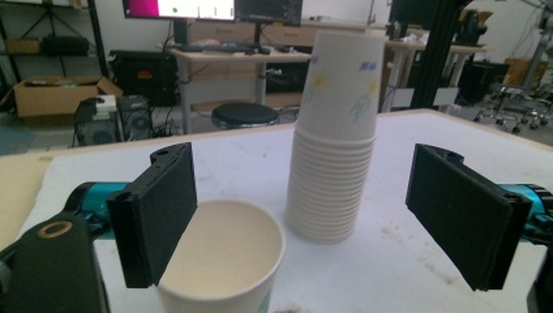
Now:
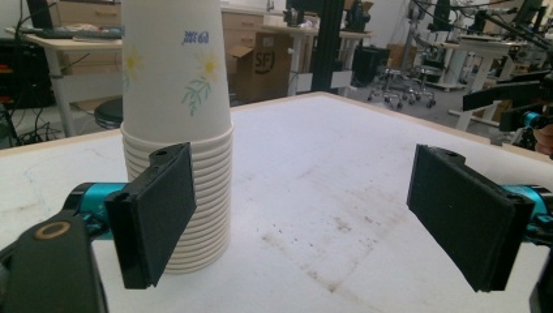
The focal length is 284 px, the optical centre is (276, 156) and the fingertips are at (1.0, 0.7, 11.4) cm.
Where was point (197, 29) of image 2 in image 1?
[370, 60]
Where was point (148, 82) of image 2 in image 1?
[328, 97]
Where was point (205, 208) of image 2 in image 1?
[347, 194]
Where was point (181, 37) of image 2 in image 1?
[359, 66]
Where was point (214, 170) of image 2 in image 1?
[360, 165]
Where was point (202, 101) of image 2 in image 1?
[364, 112]
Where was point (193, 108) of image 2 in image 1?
[356, 117]
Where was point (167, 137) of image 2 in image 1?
[333, 136]
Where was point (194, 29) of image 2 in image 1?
[368, 60]
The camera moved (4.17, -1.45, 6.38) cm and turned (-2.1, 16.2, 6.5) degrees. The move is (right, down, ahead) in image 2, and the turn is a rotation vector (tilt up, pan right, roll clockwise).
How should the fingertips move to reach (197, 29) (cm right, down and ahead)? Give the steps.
Match in image 1: (370, 60)
Lens distortion: small
Corrected for the turn = (370, 60) rotated by (2.1, -16.2, -6.5) degrees = (276, 48)
Parallax in x = 276 - 197 = 79 px
Pixels from centre = 276 - 276 = 0 px
Depth = (focal length × move right - pixels from centre × move ahead) / parallax = (284 × 4.17 - 0 × 6.38) / 79 = (1184.28 - 0) / 79 = 1184.28 / 79 = 15.0 cm
Right of the camera = (x - centre x) × depth / focal length = (197 - 276) × 15.0 / 284 = -4.2 cm
Down from the camera = (y - centre y) × depth / focal length = (29 - 156) × 15.0 / 284 = -6.7 cm
Offset = (right, down, depth) - fingertips = (-4.2, -6.7, 15.0) - (1.0, 0.7, 11.4) = (-5.2, -7.4, 3.6) cm
Is that point where the fingertips would close? no
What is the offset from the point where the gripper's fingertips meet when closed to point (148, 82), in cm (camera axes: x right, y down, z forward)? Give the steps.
Match in image 1: (328, 97)
Lens distortion: small
Corrected for the turn = (328, 97) rotated by (2.1, -16.2, -6.5) degrees = (240, 86)
Parallax in x = 240 - 148 = 92 px
Pixels from centre = 240 - 276 = -36 px
Depth = (focal length × move right - pixels from centre × move ahead) / parallax = (284 × 4.17 - (-36) × 6.38) / 92 = (1184.28 - (-229.68)) / 92 = 1413.96 / 92 = 15.4 cm
Right of the camera = (x - centre x) × depth / focal length = (148 - 276) × 15.4 / 284 = -6.9 cm
Down from the camera = (y - centre y) × depth / focal length = (82 - 156) × 15.4 / 284 = -4.0 cm
Offset = (right, down, depth) - fingertips = (-6.9, -4.0, 15.4) - (1.0, 0.7, 11.4) = (-7.9, -4.7, 4.0) cm
Is that point where the fingertips would close? no
